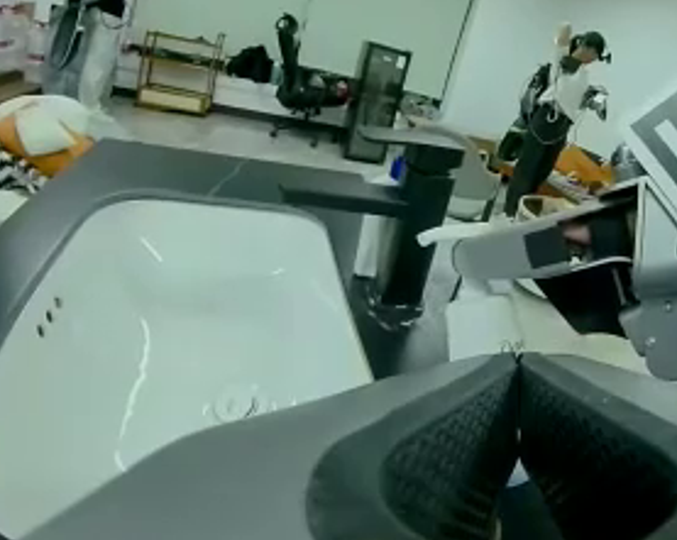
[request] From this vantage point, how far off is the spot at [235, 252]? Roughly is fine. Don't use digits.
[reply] fifty-six centimetres
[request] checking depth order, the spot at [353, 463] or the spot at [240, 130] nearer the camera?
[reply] the spot at [353, 463]
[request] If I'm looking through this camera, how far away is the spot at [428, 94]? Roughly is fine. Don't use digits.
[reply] four hundred fifteen centimetres
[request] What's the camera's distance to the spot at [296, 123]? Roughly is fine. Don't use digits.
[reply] three hundred eighty-five centimetres
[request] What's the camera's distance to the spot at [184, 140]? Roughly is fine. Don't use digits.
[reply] three hundred eleven centimetres
